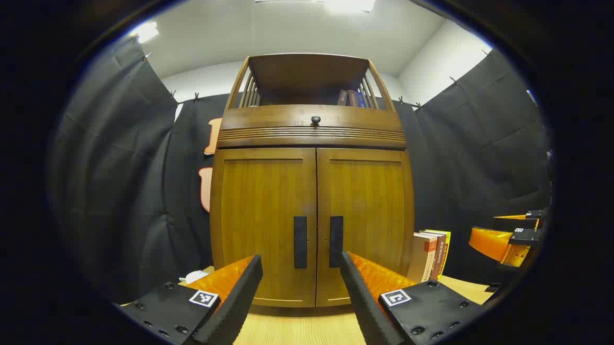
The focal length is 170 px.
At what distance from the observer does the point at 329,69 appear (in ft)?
2.252

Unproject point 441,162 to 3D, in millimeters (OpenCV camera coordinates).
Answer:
(976, -98, 932)

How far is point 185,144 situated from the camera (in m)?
0.927

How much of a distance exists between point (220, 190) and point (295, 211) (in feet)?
0.677

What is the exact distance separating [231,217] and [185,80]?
213.1cm

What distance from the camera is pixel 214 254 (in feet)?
1.164

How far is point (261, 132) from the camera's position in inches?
17.37

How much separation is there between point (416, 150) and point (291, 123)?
989 millimetres

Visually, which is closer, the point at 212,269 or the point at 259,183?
the point at 259,183

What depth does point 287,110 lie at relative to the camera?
0.466 m

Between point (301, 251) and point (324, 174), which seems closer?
point (301, 251)

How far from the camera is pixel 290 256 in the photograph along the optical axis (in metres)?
0.374

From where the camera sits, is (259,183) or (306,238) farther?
(259,183)

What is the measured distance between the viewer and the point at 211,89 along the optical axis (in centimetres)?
126.8

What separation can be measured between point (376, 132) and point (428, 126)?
98.4cm

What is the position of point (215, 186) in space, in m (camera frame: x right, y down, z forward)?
(-0.240, 0.040, 0.395)

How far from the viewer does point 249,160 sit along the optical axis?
420mm

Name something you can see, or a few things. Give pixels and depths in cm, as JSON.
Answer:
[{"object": "shoe cabinet", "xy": [312, 225], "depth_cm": 39.1}]
